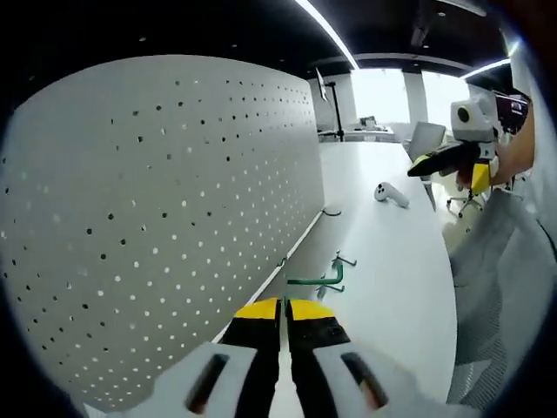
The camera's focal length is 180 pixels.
(1) Estimate how far pixel (218, 153) lies from pixel (224, 301) in the physical scene.
(A) 203 millimeters
(B) 129 millimeters
Solution: (A)
(2) Is pixel (224, 301) more distant from the camera than 160 millimeters?
(A) Yes
(B) No
Solution: (A)
(3) Which is the more faraway one, pixel (351, 117) or pixel (171, 71)?
(A) pixel (171, 71)
(B) pixel (351, 117)
Solution: (B)
